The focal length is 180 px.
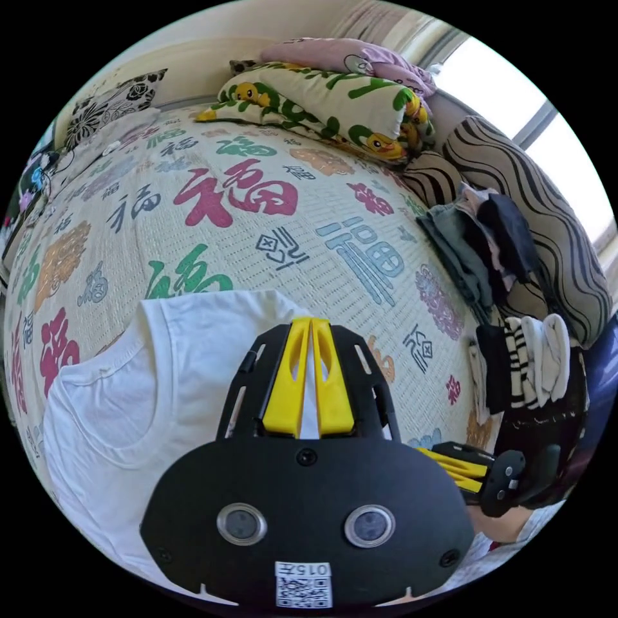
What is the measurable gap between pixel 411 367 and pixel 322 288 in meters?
0.16

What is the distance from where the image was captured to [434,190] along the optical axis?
0.48 m

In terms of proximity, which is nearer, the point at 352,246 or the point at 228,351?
the point at 228,351

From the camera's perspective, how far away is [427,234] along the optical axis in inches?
16.36

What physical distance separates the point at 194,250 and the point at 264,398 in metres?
0.20

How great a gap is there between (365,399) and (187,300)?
18.2 centimetres

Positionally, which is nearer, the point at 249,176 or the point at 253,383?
the point at 253,383

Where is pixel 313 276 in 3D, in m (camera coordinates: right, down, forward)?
(0.001, -0.047, 0.220)

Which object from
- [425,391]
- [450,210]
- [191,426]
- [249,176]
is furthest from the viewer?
[450,210]

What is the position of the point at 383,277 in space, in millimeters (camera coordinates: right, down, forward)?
(112, -58, 266)

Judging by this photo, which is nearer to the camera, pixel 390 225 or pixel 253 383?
pixel 253 383

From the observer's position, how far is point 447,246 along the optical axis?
367mm

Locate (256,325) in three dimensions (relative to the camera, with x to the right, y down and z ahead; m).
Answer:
(-0.055, 0.011, 0.175)

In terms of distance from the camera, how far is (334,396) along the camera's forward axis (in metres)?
0.07

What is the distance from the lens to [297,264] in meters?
0.22

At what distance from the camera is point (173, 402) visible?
0.404 feet

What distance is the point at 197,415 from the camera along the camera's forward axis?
0.13 meters

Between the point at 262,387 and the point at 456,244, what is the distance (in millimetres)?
522

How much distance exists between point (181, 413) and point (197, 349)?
6.2cm

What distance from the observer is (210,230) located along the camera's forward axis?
196mm

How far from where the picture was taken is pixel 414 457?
4.2cm

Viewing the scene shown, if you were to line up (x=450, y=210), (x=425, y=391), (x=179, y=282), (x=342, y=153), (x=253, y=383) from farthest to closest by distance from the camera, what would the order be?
(x=342, y=153), (x=450, y=210), (x=425, y=391), (x=179, y=282), (x=253, y=383)

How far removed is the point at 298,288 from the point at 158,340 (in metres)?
0.16
